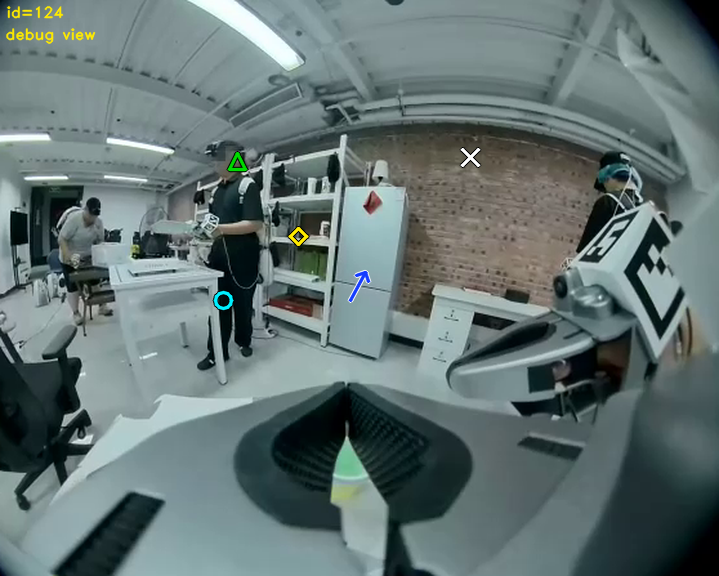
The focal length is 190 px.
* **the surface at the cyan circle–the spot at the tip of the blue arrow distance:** 3.8 feet
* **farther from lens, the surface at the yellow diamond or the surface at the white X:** the surface at the yellow diamond
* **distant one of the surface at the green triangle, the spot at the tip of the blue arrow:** the spot at the tip of the blue arrow
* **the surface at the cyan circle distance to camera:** 4.1 feet
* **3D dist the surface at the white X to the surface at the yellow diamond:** 7.3 feet
